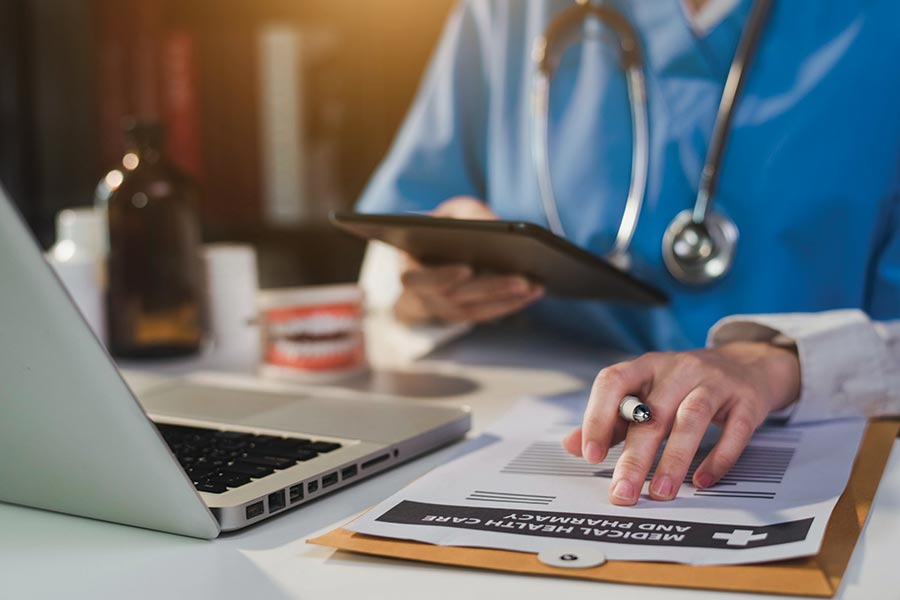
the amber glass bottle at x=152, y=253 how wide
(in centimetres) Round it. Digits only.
6
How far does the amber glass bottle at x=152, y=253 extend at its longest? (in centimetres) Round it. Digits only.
17
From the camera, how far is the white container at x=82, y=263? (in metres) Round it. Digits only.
1.10
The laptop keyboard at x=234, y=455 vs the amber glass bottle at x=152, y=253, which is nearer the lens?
laptop keyboard
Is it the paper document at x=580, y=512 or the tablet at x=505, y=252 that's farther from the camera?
tablet
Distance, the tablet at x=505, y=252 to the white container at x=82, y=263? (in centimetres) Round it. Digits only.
33
